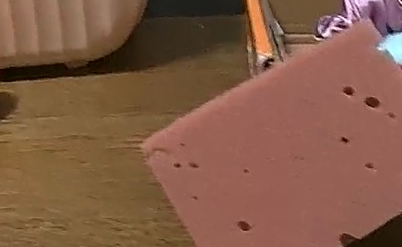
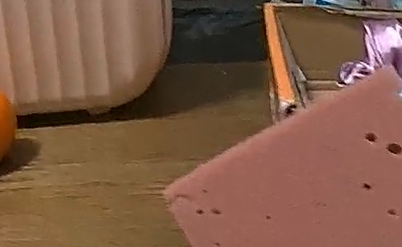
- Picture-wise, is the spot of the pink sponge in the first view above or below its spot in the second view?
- Above.
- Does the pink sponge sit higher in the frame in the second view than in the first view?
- No.
